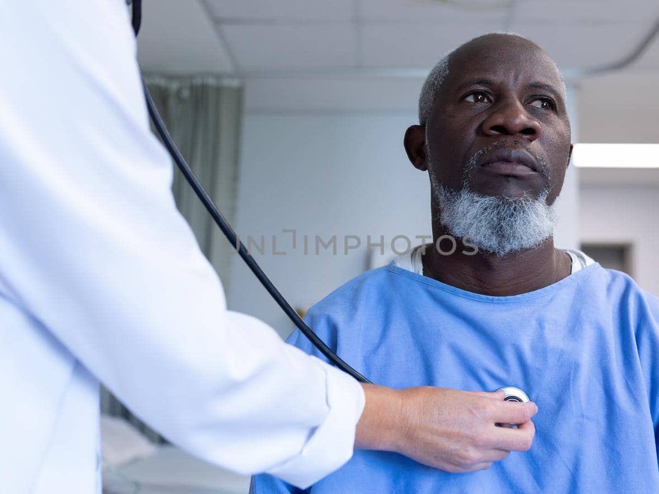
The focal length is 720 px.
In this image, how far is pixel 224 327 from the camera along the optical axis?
612 mm

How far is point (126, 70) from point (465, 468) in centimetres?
58

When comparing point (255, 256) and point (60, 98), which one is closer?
point (60, 98)

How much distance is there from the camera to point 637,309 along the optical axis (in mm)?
1061

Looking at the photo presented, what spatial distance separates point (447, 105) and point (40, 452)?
827 mm

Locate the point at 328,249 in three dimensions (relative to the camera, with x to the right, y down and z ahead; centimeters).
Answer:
(0, 2, 456)

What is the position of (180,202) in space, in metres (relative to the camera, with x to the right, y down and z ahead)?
(-0.84, -0.25, 4.05)

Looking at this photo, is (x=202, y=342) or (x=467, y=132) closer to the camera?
(x=202, y=342)

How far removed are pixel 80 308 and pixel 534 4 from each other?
9.54 feet

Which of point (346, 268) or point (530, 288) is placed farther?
point (346, 268)

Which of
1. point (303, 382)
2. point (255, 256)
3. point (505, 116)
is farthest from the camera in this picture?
point (255, 256)

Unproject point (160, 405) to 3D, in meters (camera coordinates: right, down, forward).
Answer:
(-0.14, 0.13, 0.60)

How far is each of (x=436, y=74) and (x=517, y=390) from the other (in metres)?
0.58

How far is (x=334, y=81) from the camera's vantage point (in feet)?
13.1

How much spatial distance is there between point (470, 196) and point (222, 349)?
634 millimetres

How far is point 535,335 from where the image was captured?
106 cm

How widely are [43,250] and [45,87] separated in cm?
12

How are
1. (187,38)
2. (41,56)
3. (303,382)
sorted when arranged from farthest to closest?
(187,38) > (303,382) > (41,56)

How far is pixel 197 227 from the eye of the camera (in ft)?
13.3

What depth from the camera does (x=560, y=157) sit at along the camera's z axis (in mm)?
1135

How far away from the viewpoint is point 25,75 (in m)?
0.51

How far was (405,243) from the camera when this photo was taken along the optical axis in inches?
176

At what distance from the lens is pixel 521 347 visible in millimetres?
1050
